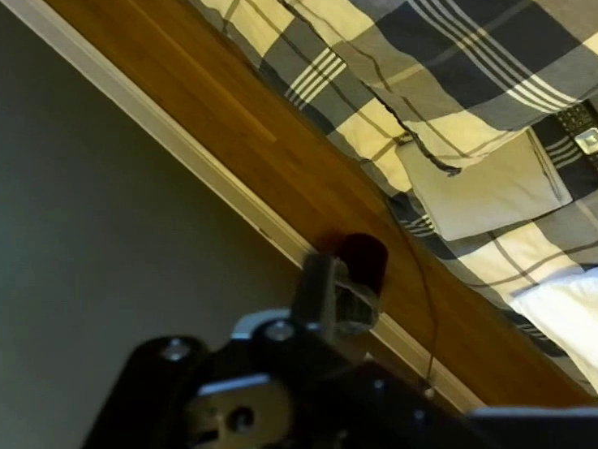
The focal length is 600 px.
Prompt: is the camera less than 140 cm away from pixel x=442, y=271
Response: No.

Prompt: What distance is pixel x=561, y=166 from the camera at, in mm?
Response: 830 mm.

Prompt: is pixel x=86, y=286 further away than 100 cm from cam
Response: Yes.

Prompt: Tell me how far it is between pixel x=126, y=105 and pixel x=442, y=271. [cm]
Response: 128.4 cm.

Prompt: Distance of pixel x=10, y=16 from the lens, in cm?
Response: 207.7 cm.

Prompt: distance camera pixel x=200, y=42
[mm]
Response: 1955 mm.

